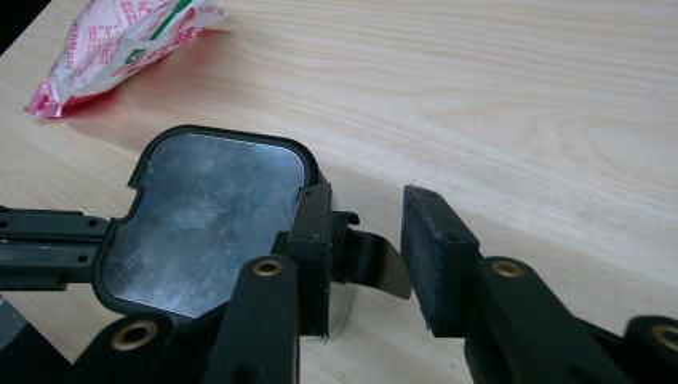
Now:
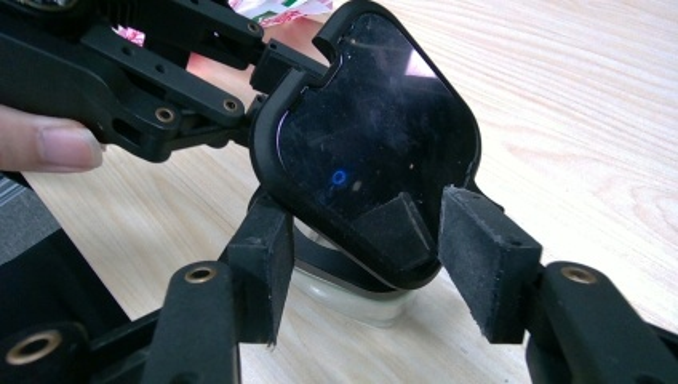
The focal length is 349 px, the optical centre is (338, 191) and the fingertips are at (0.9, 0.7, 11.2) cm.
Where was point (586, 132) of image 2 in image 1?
[504, 75]
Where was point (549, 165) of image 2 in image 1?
[469, 123]
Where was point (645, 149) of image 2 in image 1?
[567, 77]
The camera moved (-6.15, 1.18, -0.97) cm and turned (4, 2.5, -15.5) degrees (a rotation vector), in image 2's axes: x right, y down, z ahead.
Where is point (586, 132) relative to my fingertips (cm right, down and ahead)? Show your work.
Match in image 1: (504, 75)
Lens distortion: small
Corrected for the turn = (504, 75) rotated by (-4, -2.5, 15.5) degrees = (504, 148)
Disparity in x = 504 - 586 = -82 px
Pixels from centre = 504 - 338 = 166 px
Depth = (focal length × move right - pixels from centre × move ahead) / disparity = (349 × (-6.15) - 166 × (-0.97)) / (-82) = (-2146.35 - (-161.02)) / (-82) = -1985.33 / (-82) = 24.2 cm
Right of the camera ≈ 17.3 cm
Down from the camera ≈ -4.2 cm
Offset = (right, down, depth) - fingertips = (17.3, -4.2, 24.2) - (0.9, 0.7, 11.2) = (16.4, -4.9, 13.0) cm
Is that point where the fingertips would close? no
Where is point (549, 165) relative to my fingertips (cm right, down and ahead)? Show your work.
Match in image 1: (469, 123)
Lens distortion: small
Corrected for the turn = (469, 123) rotated by (-4, -2.5, 15.5) degrees = (461, 183)
Disparity in x = 461 - 549 = -88 px
Pixels from centre = 461 - 338 = 123 px
Depth = (focal length × move right - pixels from centre × move ahead) / disparity = (349 × (-6.15) - 123 × (-0.97)) / (-88) = (-2146.35 - (-119.31)) / (-88) = -2027.04 / (-88) = 23.0 cm
Right of the camera = (x - centre x) × depth / focal length = (549 - 338) × 23.0 / 349 = 13.9 cm
Down from the camera = (y - centre y) × depth / focal length = (165 - 191) × 23.0 / 349 = -1.7 cm
Offset = (right, down, depth) - fingertips = (13.9, -1.7, 23.0) - (0.9, 0.7, 11.2) = (13.0, -2.4, 11.8) cm
Is that point where the fingertips would close? no
